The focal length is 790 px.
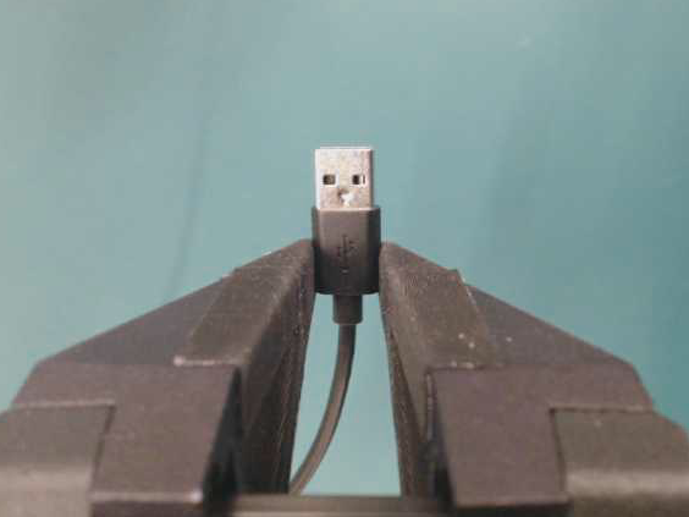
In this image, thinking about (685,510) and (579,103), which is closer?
(685,510)

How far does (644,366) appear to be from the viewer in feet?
1.040

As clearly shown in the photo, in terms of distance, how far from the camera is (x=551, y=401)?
75 millimetres

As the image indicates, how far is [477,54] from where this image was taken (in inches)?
11.13

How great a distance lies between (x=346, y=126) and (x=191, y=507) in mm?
219

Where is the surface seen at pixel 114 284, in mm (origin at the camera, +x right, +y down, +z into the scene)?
(-71, 8, 247)

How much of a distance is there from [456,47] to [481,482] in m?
0.237

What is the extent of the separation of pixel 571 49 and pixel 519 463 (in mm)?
256

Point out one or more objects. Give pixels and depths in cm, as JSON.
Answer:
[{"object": "USB", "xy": [345, 215], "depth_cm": 15.9}]

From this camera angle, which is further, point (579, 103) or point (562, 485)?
point (579, 103)

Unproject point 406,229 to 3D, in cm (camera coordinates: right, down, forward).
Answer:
(2.2, -1.0, 28.2)

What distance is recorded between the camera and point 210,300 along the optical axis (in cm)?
10.3

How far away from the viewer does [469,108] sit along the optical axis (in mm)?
284

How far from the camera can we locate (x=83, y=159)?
0.794 ft

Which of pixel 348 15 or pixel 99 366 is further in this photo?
pixel 348 15

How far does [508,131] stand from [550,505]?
240mm

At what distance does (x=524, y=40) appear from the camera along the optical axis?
0.288m

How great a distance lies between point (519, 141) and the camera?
291 millimetres
